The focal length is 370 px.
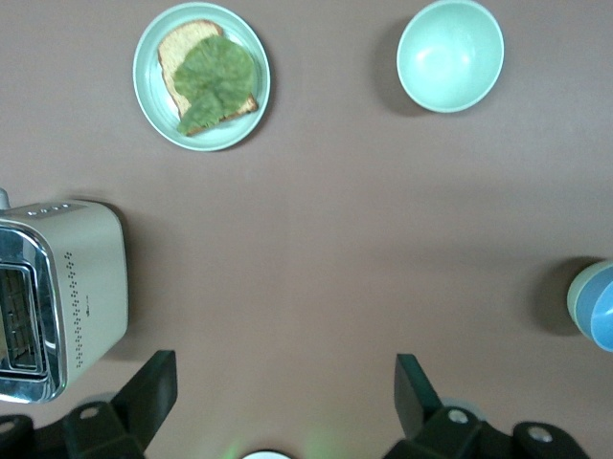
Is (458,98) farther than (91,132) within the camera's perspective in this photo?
No

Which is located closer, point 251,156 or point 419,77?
point 419,77

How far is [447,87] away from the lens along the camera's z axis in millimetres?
519

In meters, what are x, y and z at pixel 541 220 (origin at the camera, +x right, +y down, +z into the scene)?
(0.358, -0.020, 0.568)

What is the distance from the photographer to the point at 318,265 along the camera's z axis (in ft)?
1.989

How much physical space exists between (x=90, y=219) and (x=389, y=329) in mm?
495

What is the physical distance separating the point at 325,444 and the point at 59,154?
0.679 meters

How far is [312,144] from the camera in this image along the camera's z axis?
22.21 inches

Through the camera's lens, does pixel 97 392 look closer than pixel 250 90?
No

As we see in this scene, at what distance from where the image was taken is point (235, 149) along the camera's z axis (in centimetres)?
57.3

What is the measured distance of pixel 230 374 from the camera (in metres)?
0.663

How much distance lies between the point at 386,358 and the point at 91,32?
0.692 metres

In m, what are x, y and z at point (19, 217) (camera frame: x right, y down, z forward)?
(-0.361, -0.020, 0.458)

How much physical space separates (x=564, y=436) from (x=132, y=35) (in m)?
0.655

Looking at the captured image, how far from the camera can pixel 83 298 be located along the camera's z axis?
0.503 metres

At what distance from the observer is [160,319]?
64.7cm

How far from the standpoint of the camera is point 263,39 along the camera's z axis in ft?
1.754
